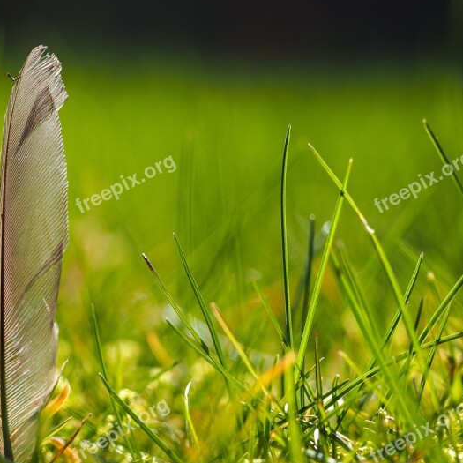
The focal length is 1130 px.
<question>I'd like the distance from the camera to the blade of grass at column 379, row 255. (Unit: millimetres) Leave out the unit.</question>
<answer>256</answer>
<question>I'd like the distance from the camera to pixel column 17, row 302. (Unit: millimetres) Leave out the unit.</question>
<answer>266</answer>
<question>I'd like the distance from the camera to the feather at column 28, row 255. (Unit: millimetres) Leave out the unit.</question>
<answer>264</answer>
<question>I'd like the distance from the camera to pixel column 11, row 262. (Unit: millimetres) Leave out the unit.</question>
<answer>264</answer>
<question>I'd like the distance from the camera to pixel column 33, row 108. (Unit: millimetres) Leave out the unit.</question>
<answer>258</answer>
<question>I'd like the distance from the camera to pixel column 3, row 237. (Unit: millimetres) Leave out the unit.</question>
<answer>259</answer>
